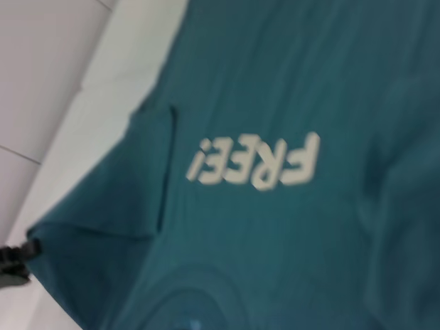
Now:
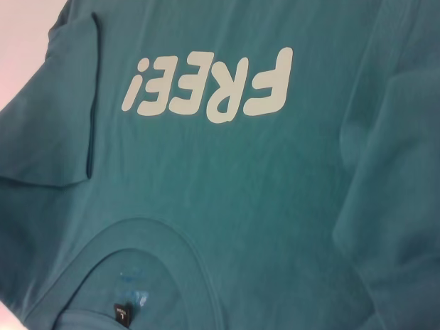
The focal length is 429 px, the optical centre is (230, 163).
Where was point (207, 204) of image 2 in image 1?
[250, 253]
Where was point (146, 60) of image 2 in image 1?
[207, 139]
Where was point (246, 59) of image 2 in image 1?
[282, 140]
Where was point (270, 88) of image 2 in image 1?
[301, 163]
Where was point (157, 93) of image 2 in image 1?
[214, 165]
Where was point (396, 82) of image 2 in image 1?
[392, 162]
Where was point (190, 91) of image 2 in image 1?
[240, 164]
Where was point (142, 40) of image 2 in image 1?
[205, 125]
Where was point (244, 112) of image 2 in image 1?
[282, 182]
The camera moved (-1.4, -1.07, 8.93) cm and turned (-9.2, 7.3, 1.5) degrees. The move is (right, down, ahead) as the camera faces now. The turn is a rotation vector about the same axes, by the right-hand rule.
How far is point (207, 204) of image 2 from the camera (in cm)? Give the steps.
In image 1: (250, 253)
Lens distortion: small
Without the rotation = (250, 253) rotated by (9.2, -7.3, -1.5) degrees = (197, 183)
Shift in y = 183 - 204 = -21 px
Pixels from centre = 183 - 163 = 20 px
Depth = (focal length * move down - pixels from centre * move ahead) / shift = (429 * (-1.07) - 20 * 8.93) / (-21) = (-459.03 - 178.6) / (-21) = -637.63 / (-21) = 30.4 cm
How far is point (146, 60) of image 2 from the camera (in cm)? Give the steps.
In image 1: (207, 139)
Lens distortion: small
Without the rotation = (207, 139) rotated by (9.2, -7.3, -1.5) degrees = (149, 69)
Shift in y = 69 - 60 = 9 px, too small to triangulate
Estimated depth ~ 38.9 cm
